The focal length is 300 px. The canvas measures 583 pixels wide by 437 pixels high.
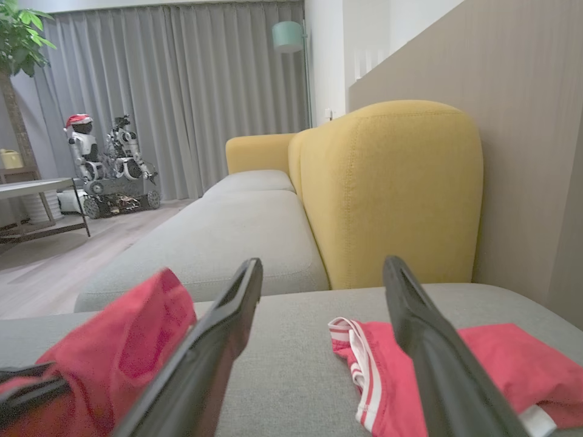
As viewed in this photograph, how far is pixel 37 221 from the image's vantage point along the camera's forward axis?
298.0 centimetres

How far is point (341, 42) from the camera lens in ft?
5.881

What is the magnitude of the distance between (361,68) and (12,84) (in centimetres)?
331.9

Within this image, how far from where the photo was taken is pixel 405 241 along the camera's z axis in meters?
0.585

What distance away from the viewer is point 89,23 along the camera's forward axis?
3379 millimetres

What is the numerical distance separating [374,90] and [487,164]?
0.859 metres

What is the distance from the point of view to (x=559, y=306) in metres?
0.455

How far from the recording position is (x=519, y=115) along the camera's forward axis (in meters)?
0.511

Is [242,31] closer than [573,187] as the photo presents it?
No

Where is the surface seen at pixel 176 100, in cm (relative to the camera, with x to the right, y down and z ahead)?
(-128.4, -131.9, 358.9)

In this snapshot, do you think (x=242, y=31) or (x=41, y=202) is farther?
(x=242, y=31)

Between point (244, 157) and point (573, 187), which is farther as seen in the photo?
point (244, 157)

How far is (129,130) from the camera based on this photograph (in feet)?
10.899

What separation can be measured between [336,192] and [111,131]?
3795mm

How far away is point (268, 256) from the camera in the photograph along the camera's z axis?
0.717 meters

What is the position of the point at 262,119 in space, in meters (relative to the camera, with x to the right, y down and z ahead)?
(-0.341, -1.167, 3.694)

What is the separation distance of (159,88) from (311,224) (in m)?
3.270

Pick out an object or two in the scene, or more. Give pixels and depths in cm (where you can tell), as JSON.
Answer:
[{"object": "held garment", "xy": [124, 346]}, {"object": "yellow backrest", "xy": [391, 182], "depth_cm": 55.9}]
